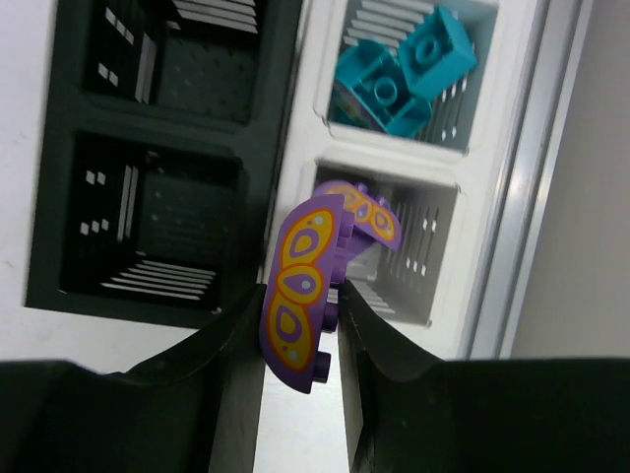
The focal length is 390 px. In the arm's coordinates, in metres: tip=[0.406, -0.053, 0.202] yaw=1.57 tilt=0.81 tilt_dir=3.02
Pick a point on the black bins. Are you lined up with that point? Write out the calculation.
Black bins: pixel (148, 148)
Spot straight below the gripper: (303, 289)
Gap right in the image ≈ -0.069 m
Gap up in the image ≈ 0.061 m
Image right, in the arm's axes = (cos(yaw), sin(yaw)) = (cos(1.57), sin(1.57)) = (0.001, 1.000)
Image up, in the arm's axes = (-sin(yaw), cos(yaw)) = (-1.000, 0.001)
Move = gap right * image right + gap up * image up = -0.069 * (0.001, 1.000) + 0.061 * (-1.000, 0.001) = (-0.061, -0.069) m
Target = tip + move = (0.406, -0.053) + (-0.061, -0.069) = (0.345, -0.122) m
Distance to move = sqrt((-0.061)^2 + (-0.069)^2) = 0.092 m
Lined up (within 0.02 m)? 0.092 >= 0.02, so no
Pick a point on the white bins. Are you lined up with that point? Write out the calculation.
White bins: pixel (474, 197)
Spot straight below the gripper: (303, 289)
Gap right in the image ≈ 0.093 m
Gap up in the image ≈ 0.035 m
Image right, in the arm's axes = (cos(yaw), sin(yaw)) = (cos(1.57), sin(1.57)) = (0.001, 1.000)
Image up, in the arm's axes = (-sin(yaw), cos(yaw)) = (-1.000, 0.001)
Move = gap right * image right + gap up * image up = 0.093 * (0.001, 1.000) + 0.035 * (-1.000, 0.001) = (-0.035, 0.093) m
Target = tip + move = (0.406, -0.053) + (-0.035, 0.093) = (0.371, 0.040) m
Distance to move = sqrt((-0.035)^2 + 0.093^2) = 0.099 m
Lined up (within 0.02 m)? 0.099 >= 0.02, so no
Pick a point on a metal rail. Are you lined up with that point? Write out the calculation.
Metal rail: pixel (532, 177)
Spot straight below the gripper: (303, 289)
Gap right in the image ≈ 0.233 m
Gap up in the image ≈ 0.058 m
Image right, in the arm's axes = (cos(yaw), sin(yaw)) = (cos(1.57), sin(1.57)) = (0.001, 1.000)
Image up, in the arm's axes = (-sin(yaw), cos(yaw)) = (-1.000, 0.001)
Move = gap right * image right + gap up * image up = 0.233 * (0.001, 1.000) + 0.058 * (-1.000, 0.001) = (-0.058, 0.233) m
Target = tip + move = (0.406, -0.053) + (-0.058, 0.233) = (0.348, 0.180) m
Distance to move = sqrt((-0.058)^2 + 0.233^2) = 0.240 m
Lined up (within 0.02 m)? 0.240 >= 0.02, so no
